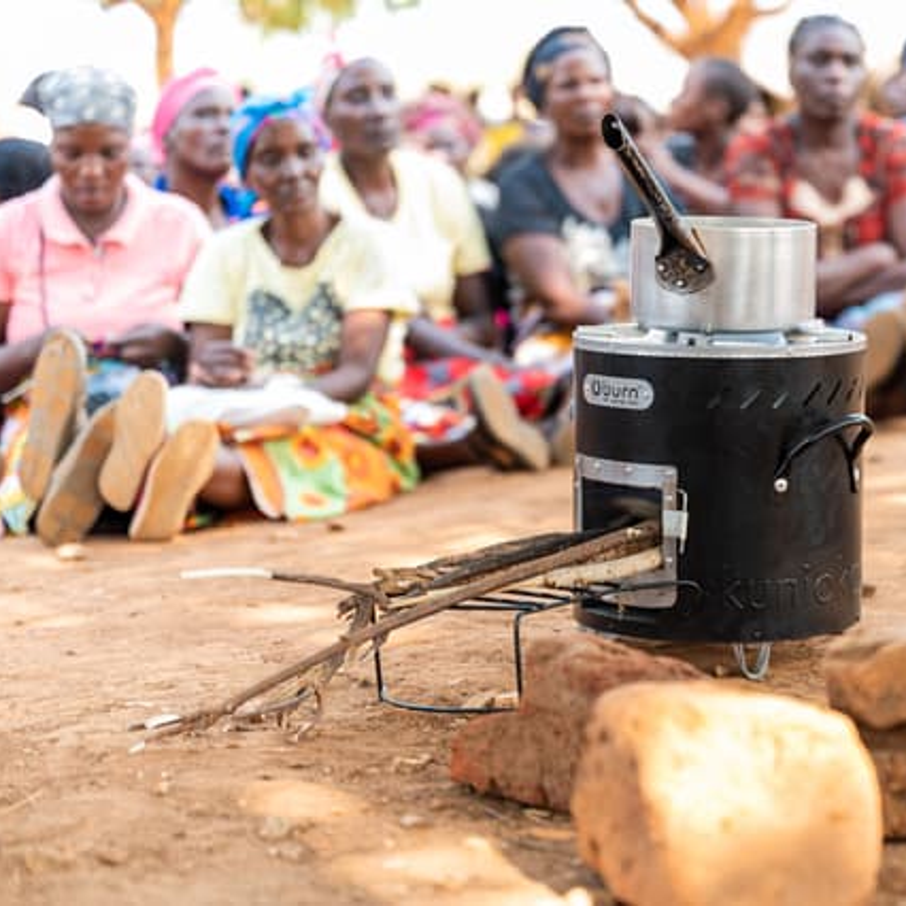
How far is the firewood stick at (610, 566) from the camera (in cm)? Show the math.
Edges: (544, 585), (661, 559)
Actual size ≈ 21.9 cm
Size in pixels = √((661 − 544)² + (585 − 559)²) = 120 px
Focal length ≈ 1830 px
Depth = focal length × actual size / size in pixels = 1830 × 21.9 / 120 = 334.0 cm
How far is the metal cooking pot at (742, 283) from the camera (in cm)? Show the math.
Edges: (630, 274), (816, 274)
Actual size ≈ 35.5 cm
Size in pixels = 816 − 630 = 186 px
Depth = focal length × actual size / size in pixels = 1830 × 35.5 / 186 = 349.3 cm
